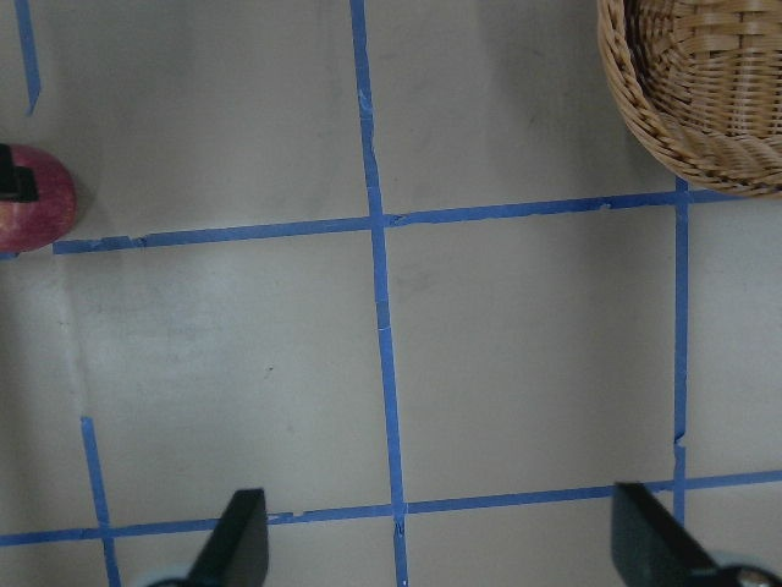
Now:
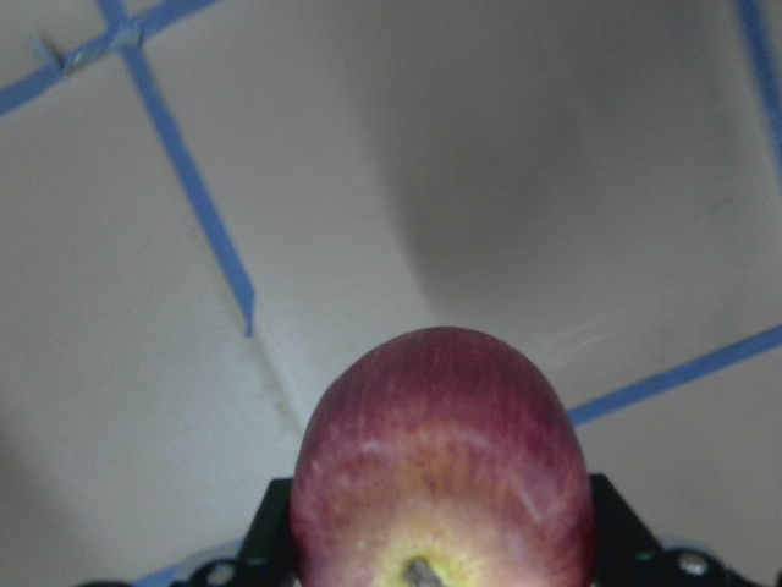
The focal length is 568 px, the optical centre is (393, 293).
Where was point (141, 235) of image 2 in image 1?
out of view
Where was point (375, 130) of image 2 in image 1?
[139, 17]
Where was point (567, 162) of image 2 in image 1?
[244, 75]
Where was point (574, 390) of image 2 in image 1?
[218, 218]
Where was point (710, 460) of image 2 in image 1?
[290, 291]
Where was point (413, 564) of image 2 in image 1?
out of view
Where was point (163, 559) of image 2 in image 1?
out of view
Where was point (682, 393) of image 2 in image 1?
[281, 241]
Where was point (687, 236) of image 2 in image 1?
[303, 144]
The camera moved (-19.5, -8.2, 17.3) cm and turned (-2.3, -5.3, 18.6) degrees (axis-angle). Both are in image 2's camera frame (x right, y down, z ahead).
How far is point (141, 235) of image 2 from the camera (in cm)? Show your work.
Match in image 1: out of view, so can't triangulate
Depth by eye ≈ 25.7 cm
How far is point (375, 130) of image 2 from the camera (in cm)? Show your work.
Match in image 1: (139, 17)
Lens distortion: small
Corrected for the turn = (139, 17) rotated by (2.3, 5.3, -18.6) degrees = (120, 87)
Parallax in x = 120 - 375 = -255 px
Pixels from centre = 120 - 393 = -273 px
Depth = (focal length × move right - pixels from centre × move ahead) / parallax = (568 × (-19.5) - (-273) × 17.3) / (-255) = (-11076 - (-4722.9)) / (-255) = -6353.1 / (-255) = 24.9 cm
